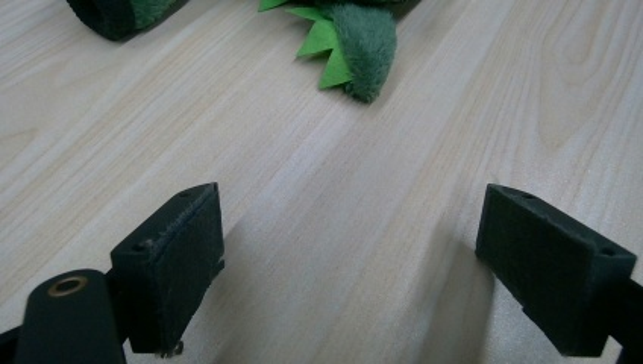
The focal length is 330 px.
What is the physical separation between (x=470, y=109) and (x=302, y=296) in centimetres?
9.6

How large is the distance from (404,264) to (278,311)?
0.041m

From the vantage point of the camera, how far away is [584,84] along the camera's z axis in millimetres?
137

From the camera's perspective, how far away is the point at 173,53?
0.146m

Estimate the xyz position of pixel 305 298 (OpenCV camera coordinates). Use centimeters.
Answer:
(-0.5, 3.4, 9.8)

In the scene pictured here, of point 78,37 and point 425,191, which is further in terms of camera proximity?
point 78,37

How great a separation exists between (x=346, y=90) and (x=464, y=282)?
0.083m

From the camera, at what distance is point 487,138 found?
12.4 cm

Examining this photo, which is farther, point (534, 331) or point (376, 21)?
point (376, 21)

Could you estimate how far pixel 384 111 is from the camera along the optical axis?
0.131 meters

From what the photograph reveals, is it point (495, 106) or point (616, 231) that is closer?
point (616, 231)

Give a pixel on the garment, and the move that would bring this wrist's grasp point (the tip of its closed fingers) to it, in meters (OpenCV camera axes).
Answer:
[357, 46], offset (0.004, -0.059, 0.012)

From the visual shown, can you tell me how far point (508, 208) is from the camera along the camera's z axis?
0.256ft

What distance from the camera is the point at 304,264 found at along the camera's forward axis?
0.102m

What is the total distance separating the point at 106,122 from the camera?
0.418ft

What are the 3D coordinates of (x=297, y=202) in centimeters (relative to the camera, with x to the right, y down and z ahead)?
(-0.8, 0.7, 11.2)

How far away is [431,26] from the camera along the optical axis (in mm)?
154

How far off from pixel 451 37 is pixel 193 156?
0.125 meters
